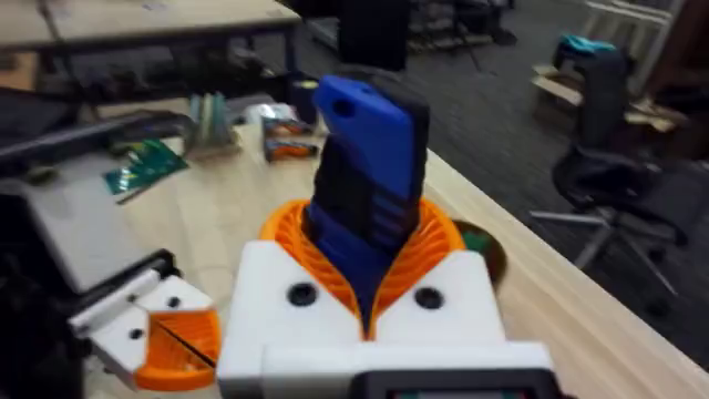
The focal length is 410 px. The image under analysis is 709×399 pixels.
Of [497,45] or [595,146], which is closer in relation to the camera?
[595,146]

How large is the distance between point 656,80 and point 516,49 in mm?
2009

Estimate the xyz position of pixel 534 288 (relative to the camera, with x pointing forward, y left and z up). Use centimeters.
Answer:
(64.5, -27.9, -15.1)

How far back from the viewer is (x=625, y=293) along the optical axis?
64.46 inches

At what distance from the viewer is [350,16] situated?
2.001 m

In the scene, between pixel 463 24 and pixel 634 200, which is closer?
pixel 634 200

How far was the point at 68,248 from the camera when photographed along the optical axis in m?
0.317

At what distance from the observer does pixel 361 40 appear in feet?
6.758

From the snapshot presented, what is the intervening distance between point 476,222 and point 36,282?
66.6 centimetres

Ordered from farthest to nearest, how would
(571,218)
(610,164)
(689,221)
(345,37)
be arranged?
(345,37) → (571,218) → (610,164) → (689,221)

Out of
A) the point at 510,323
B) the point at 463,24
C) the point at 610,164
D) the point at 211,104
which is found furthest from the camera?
the point at 463,24

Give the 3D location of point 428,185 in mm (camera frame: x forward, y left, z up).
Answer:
(880, -149, 18)

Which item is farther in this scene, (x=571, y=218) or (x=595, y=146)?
(x=571, y=218)

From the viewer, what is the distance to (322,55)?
366.3 centimetres

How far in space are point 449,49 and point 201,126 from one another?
157.51 inches

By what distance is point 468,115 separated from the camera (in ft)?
9.763

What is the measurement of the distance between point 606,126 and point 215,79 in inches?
72.08

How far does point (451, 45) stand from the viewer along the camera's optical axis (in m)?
4.229

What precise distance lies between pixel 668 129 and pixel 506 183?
1.114m

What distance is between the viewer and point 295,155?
912mm

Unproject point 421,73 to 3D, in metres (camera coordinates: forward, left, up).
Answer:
(3.689, -0.565, 1.095)

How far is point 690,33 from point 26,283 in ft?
10.780

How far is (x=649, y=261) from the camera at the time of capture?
5.591 feet
